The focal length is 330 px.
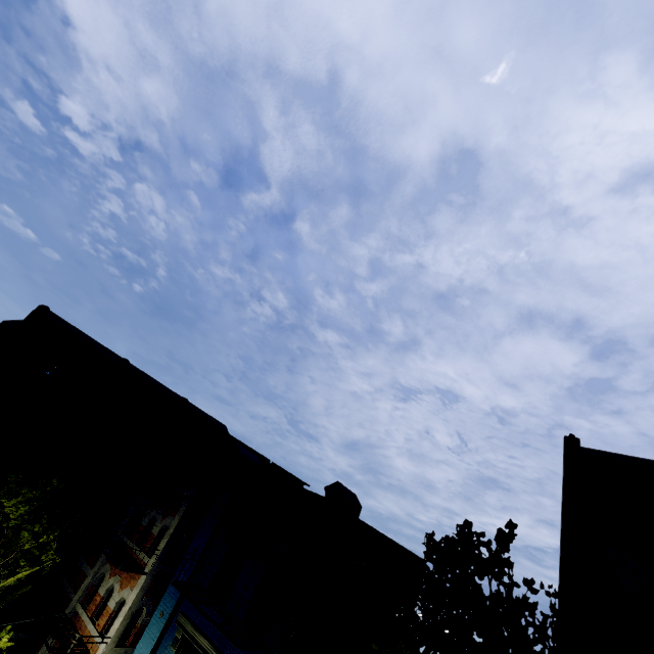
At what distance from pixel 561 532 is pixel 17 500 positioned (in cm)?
1450

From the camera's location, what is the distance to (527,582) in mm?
4195

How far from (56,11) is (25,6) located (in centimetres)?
559

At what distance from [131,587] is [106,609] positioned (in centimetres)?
113

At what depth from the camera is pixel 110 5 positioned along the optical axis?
7769cm

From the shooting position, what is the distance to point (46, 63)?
254 feet

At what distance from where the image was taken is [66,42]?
77.4m

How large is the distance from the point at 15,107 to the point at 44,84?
8.78 metres

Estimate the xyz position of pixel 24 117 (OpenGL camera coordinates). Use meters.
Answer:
(-74.07, 51.33, -79.94)

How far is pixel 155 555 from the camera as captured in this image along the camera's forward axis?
40.7 feet

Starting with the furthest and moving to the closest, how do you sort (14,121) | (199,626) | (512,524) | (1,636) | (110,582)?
1. (14,121)
2. (110,582)
3. (1,636)
4. (199,626)
5. (512,524)

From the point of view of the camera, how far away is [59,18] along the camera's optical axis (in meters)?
74.6

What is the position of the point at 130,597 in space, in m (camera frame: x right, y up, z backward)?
(-7.08, -9.73, -11.77)

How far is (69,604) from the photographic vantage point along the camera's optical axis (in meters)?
12.9

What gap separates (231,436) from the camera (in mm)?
14539

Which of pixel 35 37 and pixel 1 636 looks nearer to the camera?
pixel 1 636

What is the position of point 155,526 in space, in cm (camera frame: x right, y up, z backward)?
(-703, -820, -1342)

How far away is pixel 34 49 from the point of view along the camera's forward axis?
246 ft

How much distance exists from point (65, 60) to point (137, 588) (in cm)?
11459

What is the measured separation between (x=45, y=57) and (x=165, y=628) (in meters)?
116

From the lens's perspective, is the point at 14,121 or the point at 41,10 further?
the point at 14,121

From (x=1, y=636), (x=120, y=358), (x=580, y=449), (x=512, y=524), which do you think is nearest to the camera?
(x=512, y=524)

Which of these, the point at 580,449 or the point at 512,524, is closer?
the point at 512,524
